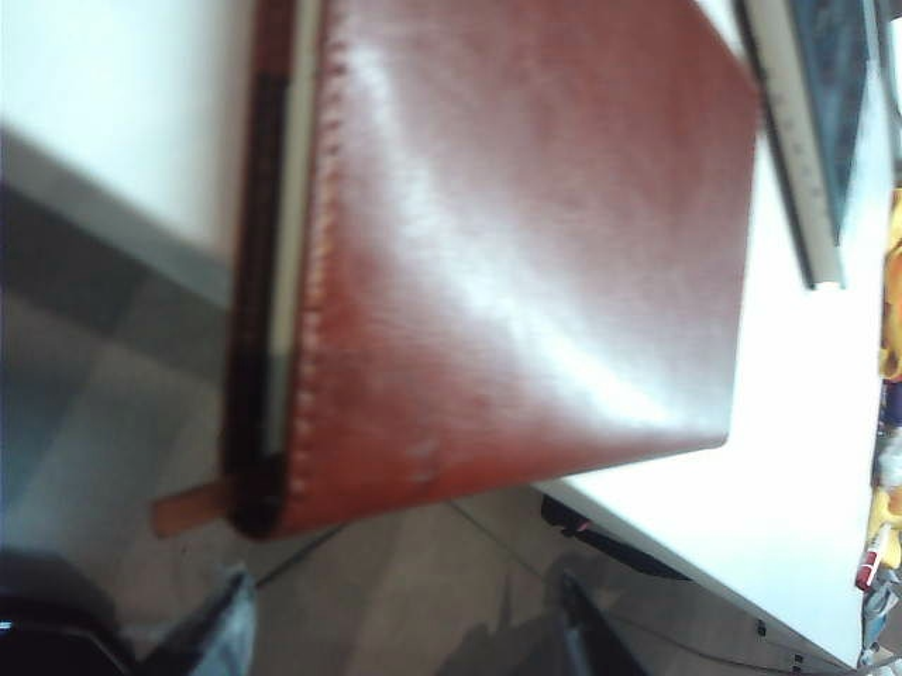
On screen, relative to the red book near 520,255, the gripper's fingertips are lower.
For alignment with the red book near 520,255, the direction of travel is right.
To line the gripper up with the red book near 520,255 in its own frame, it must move 0.030 metres up.
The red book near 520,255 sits 0.134 metres from the camera.
